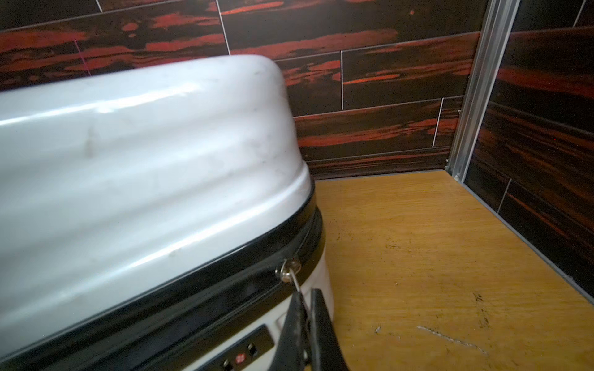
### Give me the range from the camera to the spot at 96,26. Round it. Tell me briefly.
17 inches from the camera.

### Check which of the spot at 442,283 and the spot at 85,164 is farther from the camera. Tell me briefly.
The spot at 442,283 lies farther out.

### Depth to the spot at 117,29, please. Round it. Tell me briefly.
The camera is 17 inches from the spot at 117,29.

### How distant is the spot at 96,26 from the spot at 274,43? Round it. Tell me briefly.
Around 15 inches.

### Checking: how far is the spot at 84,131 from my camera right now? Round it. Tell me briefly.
I'd say 4 inches.

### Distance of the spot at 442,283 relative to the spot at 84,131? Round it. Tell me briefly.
Straight line: 15 inches.

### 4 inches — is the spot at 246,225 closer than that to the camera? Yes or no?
No.

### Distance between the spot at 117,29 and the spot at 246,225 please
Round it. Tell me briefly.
Close to 22 inches.

